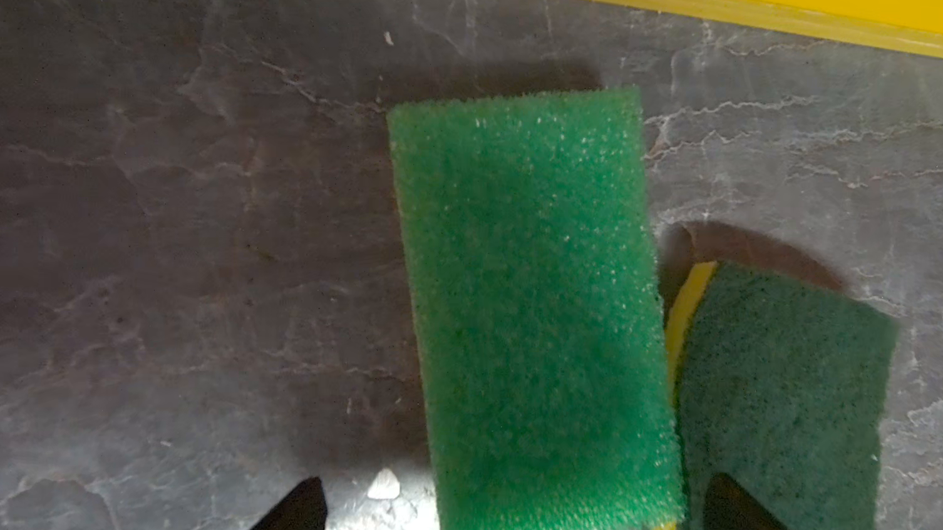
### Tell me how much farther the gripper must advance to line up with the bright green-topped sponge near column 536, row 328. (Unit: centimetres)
2.9 cm forward.

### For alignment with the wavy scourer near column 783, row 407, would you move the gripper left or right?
Right, that's it.

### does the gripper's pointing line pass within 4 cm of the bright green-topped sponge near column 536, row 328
yep

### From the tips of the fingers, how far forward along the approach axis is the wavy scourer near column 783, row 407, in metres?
0.027 m ahead.

